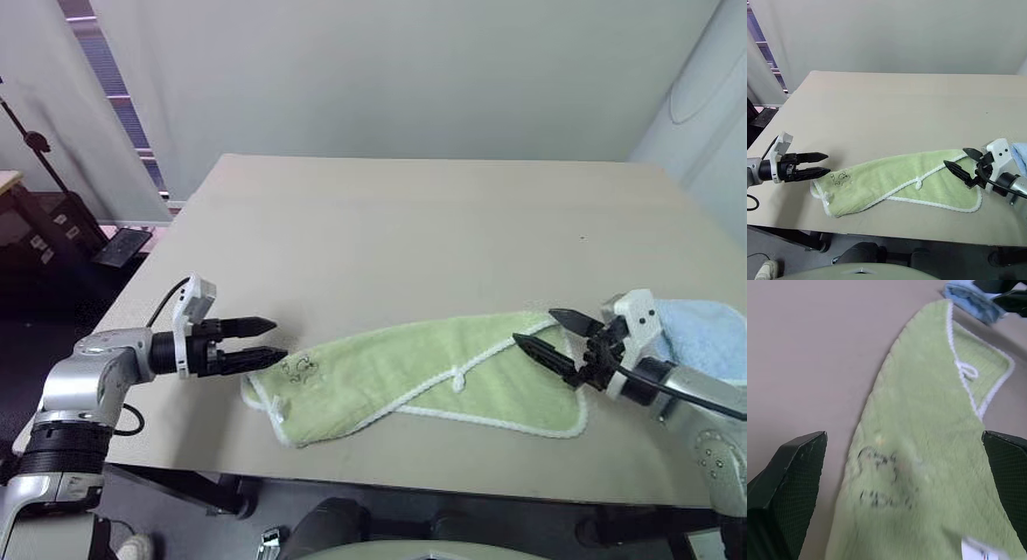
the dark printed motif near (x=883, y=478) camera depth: 0.164 m
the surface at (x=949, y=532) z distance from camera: 0.155 m
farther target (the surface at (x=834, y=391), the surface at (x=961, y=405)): The surface at (x=961, y=405)
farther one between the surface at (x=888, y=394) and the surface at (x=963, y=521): The surface at (x=888, y=394)
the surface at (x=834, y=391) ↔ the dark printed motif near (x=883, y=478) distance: 0.088 m
